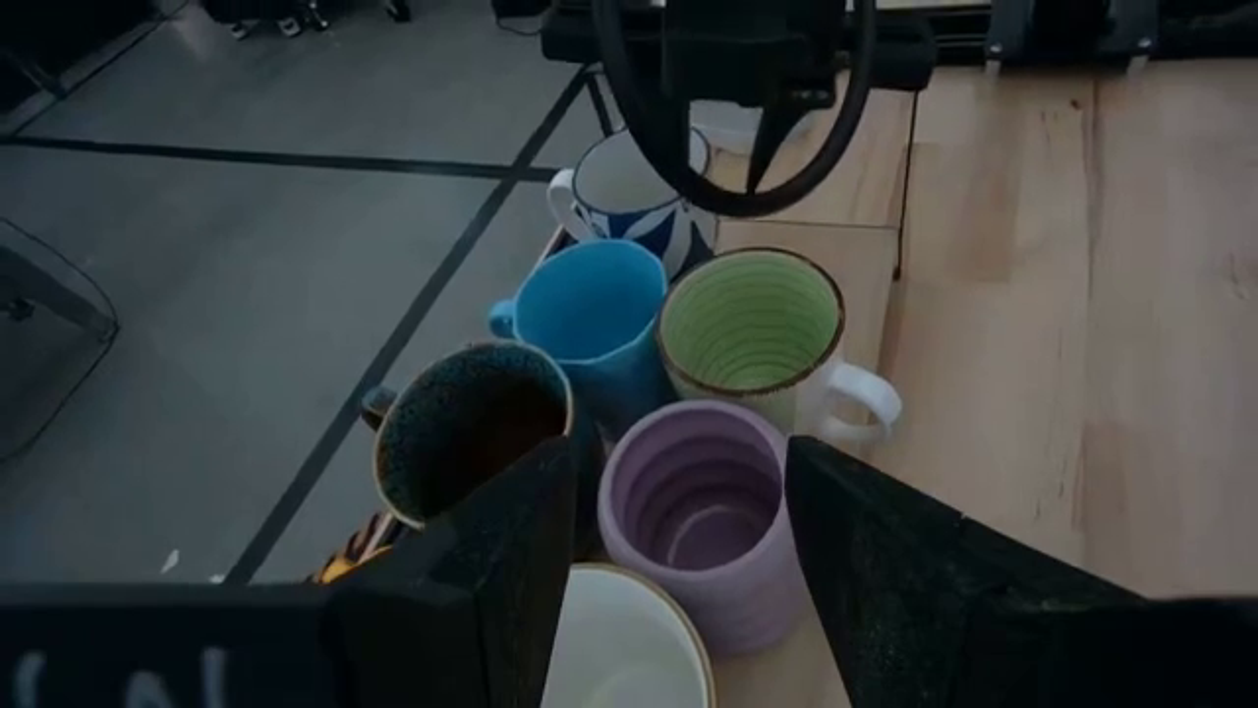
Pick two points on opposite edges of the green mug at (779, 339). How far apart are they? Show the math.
True span ~ 10.3 cm
Edges: (667, 299), (875, 374)
Apparent span = sqrt((875 - 667)**2 + (374 - 299)**2) = 221 px
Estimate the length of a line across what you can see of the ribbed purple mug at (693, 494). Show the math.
True span ~ 10.6 cm
Edges: (681, 402), (716, 653)
Apparent span = sqrt((716 - 681)**2 + (653 - 402)**2) = 253 px
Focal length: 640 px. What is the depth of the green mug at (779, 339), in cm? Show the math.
Distance = focal length * true span / apparent span = 640 * 10.3 / 221 = 29.8 cm
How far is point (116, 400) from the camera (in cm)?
206.4
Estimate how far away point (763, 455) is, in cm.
26.4
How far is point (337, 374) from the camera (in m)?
1.885
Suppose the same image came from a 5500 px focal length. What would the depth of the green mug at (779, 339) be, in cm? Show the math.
Distance = focal length * true span / apparent span = 5500 * 10.3 / 221 = 256.3 cm
